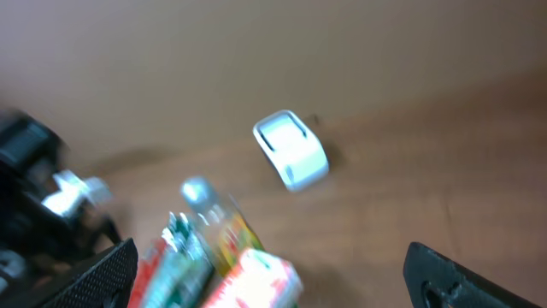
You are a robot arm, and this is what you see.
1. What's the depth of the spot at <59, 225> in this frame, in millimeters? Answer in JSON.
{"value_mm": 319}
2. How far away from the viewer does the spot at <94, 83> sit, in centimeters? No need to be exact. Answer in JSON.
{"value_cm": 72}
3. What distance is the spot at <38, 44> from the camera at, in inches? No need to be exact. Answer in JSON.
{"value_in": 27}
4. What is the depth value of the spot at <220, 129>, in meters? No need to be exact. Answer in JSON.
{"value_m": 0.73}
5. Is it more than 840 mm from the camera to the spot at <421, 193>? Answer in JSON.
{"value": false}
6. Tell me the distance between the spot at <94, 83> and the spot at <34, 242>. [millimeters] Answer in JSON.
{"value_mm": 537}
